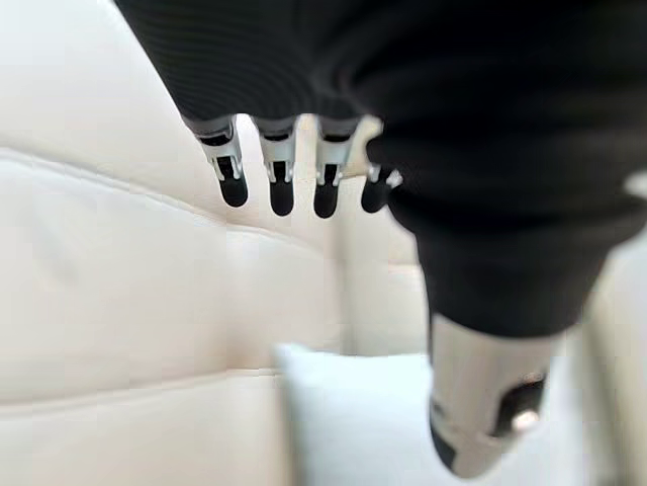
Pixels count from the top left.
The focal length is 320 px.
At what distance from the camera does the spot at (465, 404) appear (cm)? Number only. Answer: 8.1
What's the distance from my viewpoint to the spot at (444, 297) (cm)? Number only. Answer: 7.0
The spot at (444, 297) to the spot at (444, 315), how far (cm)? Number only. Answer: 0.6
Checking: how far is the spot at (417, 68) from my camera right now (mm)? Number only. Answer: 48
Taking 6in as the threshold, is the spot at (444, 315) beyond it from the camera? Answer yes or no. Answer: no
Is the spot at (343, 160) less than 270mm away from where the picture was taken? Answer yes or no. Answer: yes
